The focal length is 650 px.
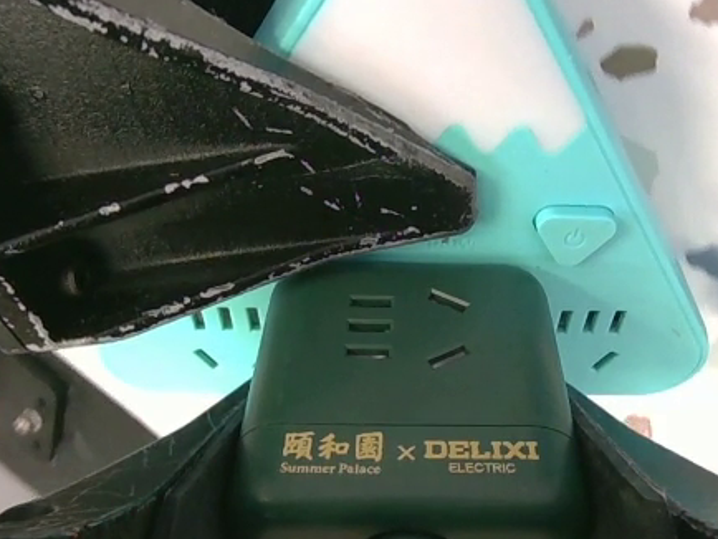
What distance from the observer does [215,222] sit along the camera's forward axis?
11.6 centimetres

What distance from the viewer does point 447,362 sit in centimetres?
11.2

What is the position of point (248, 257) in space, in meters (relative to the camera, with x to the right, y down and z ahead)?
(-0.020, -0.002, 0.120)

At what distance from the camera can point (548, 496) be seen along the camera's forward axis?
92mm

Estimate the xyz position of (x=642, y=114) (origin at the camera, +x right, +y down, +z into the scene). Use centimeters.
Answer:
(7.5, -4.1, 16.9)

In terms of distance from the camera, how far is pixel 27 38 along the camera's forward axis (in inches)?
3.58

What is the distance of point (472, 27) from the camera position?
4.30 inches

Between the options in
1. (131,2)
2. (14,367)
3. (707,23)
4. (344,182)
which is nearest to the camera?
(131,2)

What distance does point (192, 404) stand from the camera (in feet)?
1.040

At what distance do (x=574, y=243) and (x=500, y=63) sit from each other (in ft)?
0.127

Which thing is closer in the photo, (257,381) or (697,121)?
(257,381)

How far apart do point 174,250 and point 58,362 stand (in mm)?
281

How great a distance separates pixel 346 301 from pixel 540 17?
6.0cm

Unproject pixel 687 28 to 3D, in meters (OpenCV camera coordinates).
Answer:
(0.080, -0.059, 0.156)

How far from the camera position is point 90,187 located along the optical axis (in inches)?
4.18

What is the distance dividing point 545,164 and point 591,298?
33 mm

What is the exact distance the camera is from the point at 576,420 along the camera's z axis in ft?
0.358

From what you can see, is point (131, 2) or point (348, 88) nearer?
point (131, 2)

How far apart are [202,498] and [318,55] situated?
0.239 feet

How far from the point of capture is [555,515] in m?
0.092

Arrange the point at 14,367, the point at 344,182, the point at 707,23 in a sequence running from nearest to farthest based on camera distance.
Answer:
1. the point at 344,182
2. the point at 707,23
3. the point at 14,367

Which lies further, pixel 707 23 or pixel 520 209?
pixel 707 23

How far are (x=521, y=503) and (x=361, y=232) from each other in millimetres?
55
